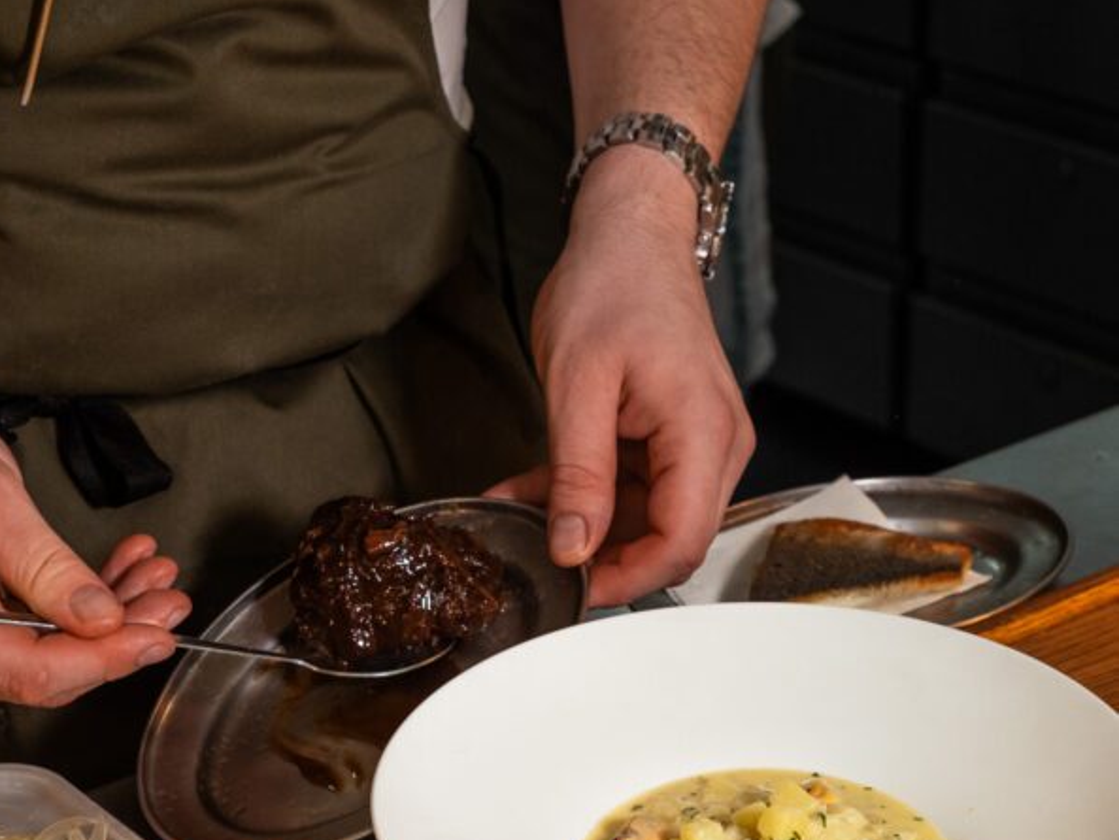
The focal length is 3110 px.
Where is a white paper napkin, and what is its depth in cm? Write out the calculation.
Location: (751, 544)
Endpoints: (667, 591), (987, 574)
Apparent span = sqrt((987 - 667)^2 + (591 - 574)^2) = 320 px
True span: about 12.9 cm
Distance = focal length * true span / apparent span = 3110 * 12.9 / 320 = 125.4 cm
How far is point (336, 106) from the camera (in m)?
1.200
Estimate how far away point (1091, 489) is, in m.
1.307
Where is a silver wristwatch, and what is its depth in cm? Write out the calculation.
Location: (682, 155)
Endpoints: (606, 123), (727, 219)
Apparent span = sqrt((727 - 606)^2 + (219 - 123)^2) = 154 px
True span: about 6.2 cm
Distance = focal length * true span / apparent span = 3110 * 6.2 / 154 = 125.2 cm
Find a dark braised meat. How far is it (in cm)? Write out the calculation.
Location: (387, 584)
Endpoints: (291, 588), (501, 582)
Apparent span = sqrt((501 - 291)^2 + (588 - 582)^2) = 210 px
True span: about 7.4 cm
Distance = focal length * true span / apparent span = 3110 * 7.4 / 210 = 109.6 cm
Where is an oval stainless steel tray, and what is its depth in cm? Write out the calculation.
Location: (310, 727)
Endpoints: (155, 829), (546, 550)
Apparent span = sqrt((546 - 155)^2 + (829 - 550)^2) = 480 px
True span: about 16.8 cm
Distance = focal length * true span / apparent span = 3110 * 16.8 / 480 = 108.8 cm
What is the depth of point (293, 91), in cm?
118.2
